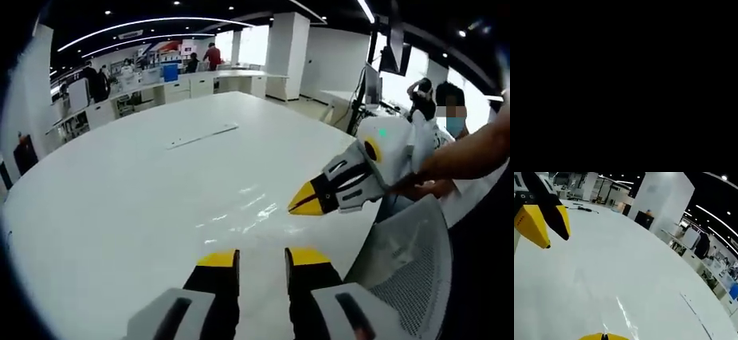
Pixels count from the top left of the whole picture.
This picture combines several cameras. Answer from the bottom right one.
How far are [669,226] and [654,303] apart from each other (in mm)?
2242

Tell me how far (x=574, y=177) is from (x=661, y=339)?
6514 mm

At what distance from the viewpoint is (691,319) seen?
359mm

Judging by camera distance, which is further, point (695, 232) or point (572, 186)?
point (572, 186)

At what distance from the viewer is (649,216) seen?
218.5 cm

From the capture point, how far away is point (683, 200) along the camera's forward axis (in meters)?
2.193

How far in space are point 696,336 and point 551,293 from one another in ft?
1.531

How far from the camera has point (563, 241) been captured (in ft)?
1.348

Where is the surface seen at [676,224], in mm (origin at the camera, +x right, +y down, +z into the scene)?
(990, -635, 2135)

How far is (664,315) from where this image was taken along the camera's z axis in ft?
1.030

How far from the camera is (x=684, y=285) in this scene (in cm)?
57.3

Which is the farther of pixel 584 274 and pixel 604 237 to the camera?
pixel 604 237

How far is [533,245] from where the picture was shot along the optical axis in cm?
31.7

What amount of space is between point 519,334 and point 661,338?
313 mm

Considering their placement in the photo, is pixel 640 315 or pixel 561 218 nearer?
pixel 561 218

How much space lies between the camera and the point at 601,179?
4.977 metres

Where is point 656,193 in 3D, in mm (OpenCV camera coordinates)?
(654, -1288, 2125)

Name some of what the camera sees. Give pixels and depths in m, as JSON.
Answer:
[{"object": "table", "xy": [648, 278], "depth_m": 0.446}]
